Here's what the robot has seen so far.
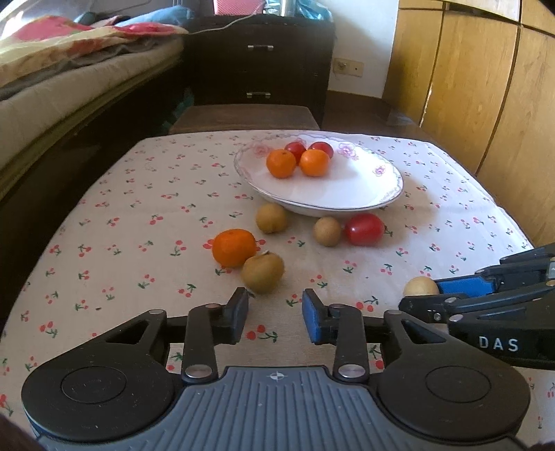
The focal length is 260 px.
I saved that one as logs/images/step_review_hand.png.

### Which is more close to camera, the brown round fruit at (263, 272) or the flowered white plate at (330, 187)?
The brown round fruit

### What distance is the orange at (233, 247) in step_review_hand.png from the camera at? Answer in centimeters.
18cm

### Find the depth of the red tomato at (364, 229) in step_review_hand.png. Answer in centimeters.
21cm

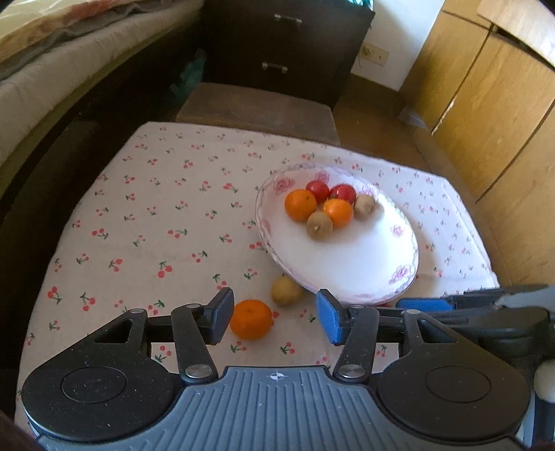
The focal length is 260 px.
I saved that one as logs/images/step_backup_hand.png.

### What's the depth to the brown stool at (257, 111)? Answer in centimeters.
41cm

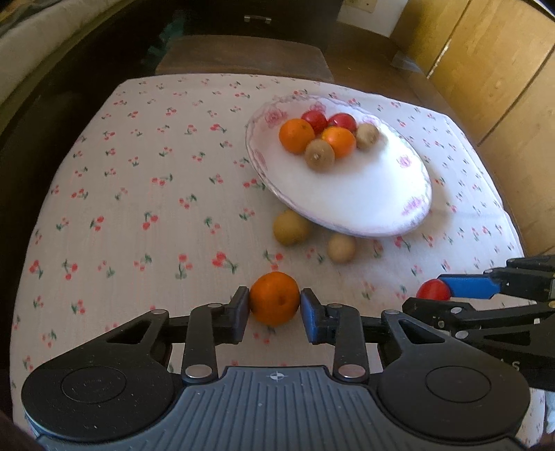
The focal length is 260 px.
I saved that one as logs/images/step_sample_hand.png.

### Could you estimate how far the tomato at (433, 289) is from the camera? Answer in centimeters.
17cm

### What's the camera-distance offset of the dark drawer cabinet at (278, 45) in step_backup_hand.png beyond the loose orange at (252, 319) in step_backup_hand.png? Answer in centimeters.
54cm

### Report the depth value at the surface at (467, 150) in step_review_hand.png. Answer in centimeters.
72cm

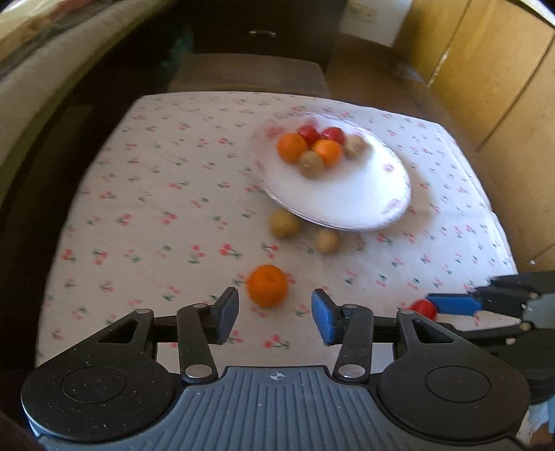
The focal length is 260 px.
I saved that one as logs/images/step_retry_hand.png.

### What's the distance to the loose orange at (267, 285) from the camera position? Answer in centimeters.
19cm

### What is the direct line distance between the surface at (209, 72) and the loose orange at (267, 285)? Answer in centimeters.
40cm

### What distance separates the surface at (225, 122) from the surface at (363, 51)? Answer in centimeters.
126cm

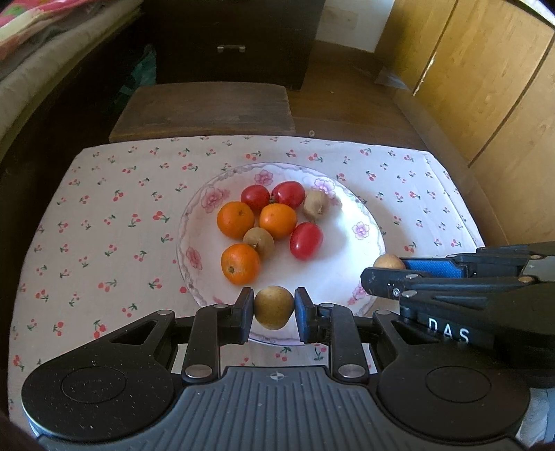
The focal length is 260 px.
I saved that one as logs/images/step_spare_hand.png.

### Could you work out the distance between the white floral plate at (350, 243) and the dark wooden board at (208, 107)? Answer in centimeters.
29cm

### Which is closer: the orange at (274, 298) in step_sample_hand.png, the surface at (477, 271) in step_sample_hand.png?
The orange at (274, 298) in step_sample_hand.png

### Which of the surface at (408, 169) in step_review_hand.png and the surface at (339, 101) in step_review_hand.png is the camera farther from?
The surface at (339, 101) in step_review_hand.png

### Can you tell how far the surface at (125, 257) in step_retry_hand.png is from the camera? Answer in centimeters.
20cm

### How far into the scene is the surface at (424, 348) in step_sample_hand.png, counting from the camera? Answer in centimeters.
6cm

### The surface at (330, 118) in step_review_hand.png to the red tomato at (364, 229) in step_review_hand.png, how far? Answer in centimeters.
119cm

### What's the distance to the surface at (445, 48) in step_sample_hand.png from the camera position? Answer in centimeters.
67cm

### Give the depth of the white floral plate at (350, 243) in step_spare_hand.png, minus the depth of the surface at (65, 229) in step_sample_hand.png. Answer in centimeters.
9cm

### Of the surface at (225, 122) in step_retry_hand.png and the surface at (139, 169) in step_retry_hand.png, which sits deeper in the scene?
The surface at (225, 122) in step_retry_hand.png

